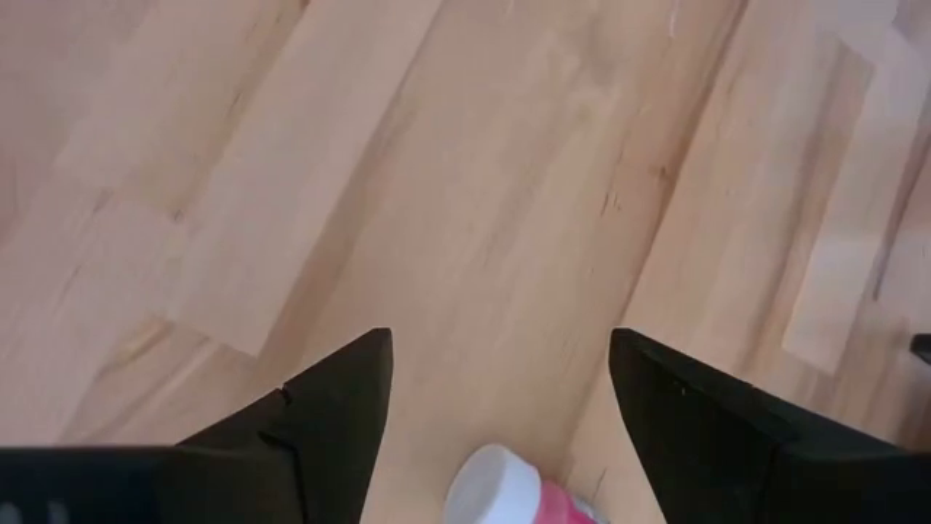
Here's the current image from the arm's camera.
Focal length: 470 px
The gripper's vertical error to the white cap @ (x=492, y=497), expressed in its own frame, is 7.9 centimeters down.
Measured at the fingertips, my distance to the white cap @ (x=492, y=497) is 8.5 centimeters.
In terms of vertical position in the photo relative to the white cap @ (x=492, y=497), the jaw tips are further up.
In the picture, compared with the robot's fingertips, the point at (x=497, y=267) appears higher.
